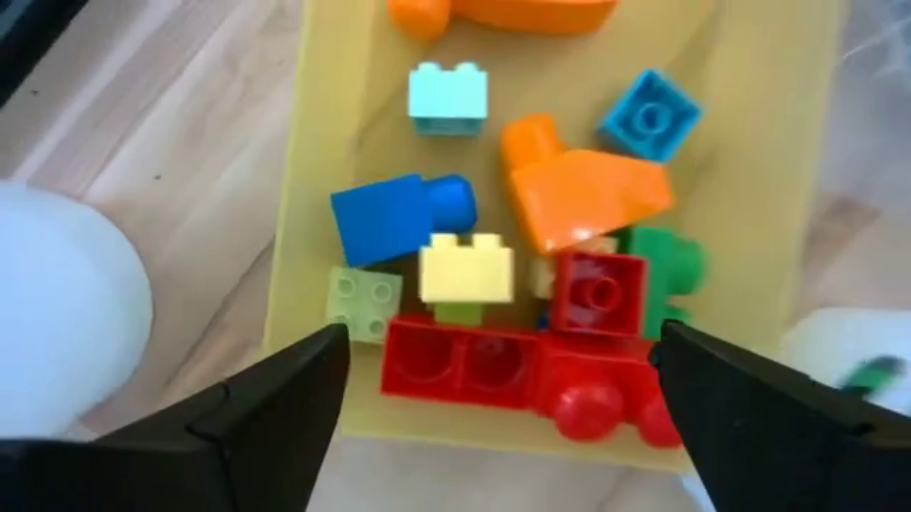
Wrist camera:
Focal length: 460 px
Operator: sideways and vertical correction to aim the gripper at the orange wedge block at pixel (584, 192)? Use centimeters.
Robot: right 4.2 / up 1.6
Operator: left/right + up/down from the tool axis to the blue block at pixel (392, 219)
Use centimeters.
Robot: left 3.9 / up 0.5
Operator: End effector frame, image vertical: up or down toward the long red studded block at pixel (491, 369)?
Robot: down
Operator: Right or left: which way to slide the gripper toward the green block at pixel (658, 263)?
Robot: right
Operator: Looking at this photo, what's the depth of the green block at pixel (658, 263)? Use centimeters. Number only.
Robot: 19.8
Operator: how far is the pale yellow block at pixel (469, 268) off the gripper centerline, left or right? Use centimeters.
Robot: left 0.7
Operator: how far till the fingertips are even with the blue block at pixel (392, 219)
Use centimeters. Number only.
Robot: 9.3
